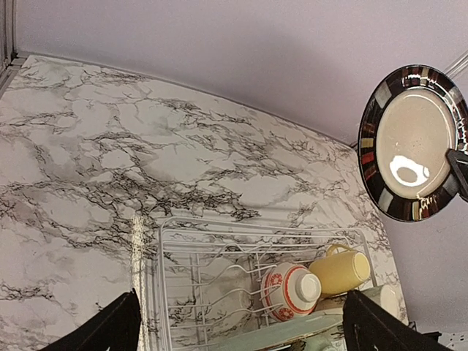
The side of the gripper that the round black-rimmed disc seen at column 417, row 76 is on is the right.
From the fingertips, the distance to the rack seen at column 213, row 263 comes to 30.8 cm.
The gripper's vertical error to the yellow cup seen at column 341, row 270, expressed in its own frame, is 21.2 cm down.
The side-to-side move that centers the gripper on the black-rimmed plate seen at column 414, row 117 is 24.0 cm right.
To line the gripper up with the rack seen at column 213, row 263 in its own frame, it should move 4.2 cm left and 19.8 cm down.
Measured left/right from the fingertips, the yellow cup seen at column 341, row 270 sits 17.5 cm right.
